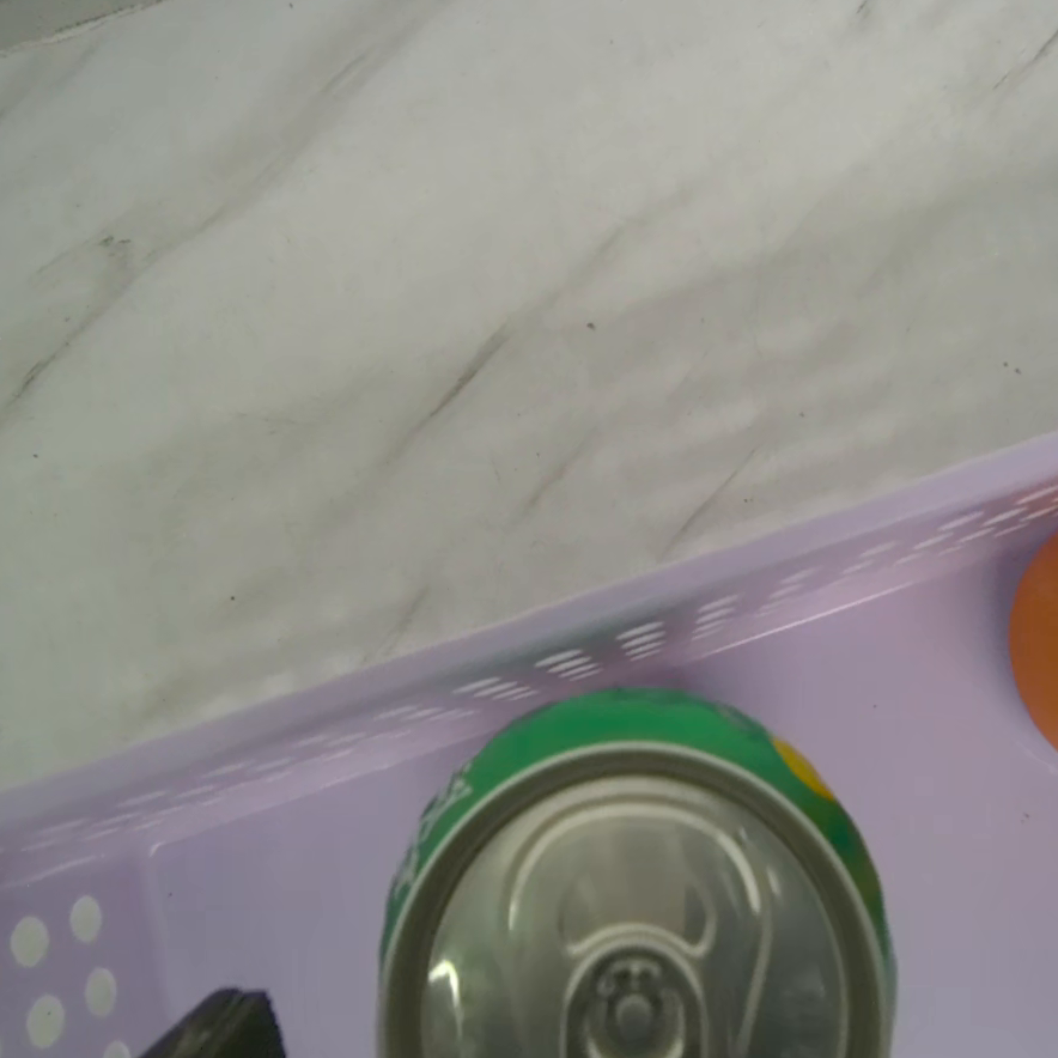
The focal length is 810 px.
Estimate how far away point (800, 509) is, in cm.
20.1
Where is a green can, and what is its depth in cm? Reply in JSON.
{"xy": [632, 1032], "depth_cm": 8.3}
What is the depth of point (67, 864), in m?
0.169
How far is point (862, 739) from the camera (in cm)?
19.6
